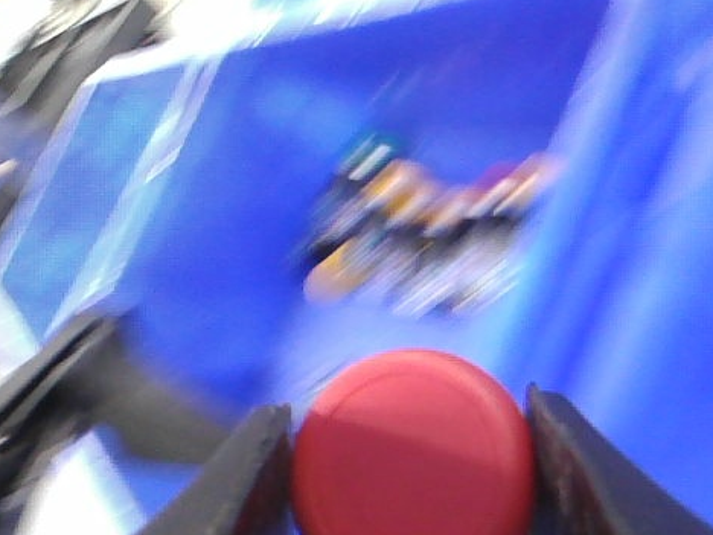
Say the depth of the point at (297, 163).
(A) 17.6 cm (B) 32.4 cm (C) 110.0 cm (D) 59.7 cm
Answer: D
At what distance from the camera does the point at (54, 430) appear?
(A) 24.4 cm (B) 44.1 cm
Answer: A
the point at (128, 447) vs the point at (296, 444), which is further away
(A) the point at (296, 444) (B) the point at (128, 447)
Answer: B
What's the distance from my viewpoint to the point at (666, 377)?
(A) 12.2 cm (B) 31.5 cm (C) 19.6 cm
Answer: C
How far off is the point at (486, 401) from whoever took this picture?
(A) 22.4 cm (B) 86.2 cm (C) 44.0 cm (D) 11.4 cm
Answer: D
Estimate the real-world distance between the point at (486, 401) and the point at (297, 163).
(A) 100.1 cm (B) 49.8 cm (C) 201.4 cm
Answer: B
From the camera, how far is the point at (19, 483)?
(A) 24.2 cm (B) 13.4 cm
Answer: A
